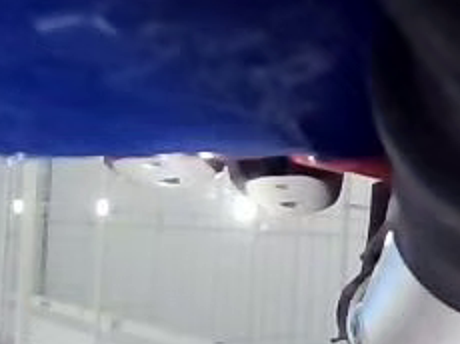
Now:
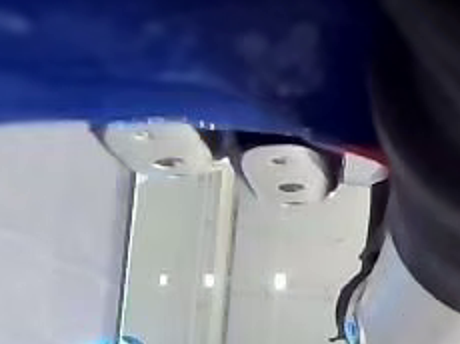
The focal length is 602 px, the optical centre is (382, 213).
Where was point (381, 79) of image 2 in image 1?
on the gripper
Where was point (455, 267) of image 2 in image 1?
on the gripper
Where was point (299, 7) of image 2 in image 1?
on the gripper
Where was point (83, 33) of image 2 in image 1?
on the gripper
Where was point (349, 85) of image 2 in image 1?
on the gripper
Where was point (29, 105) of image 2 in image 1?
on the gripper
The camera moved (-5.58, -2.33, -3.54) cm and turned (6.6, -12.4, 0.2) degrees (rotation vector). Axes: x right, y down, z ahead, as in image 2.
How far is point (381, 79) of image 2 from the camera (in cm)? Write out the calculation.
Match in image 1: it moves with the camera, so can't triangulate
Estimated depth ≈ 7.2 cm
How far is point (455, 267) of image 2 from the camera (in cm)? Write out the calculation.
Match in image 1: it moves with the camera, so can't triangulate
Estimated depth ≈ 8.0 cm
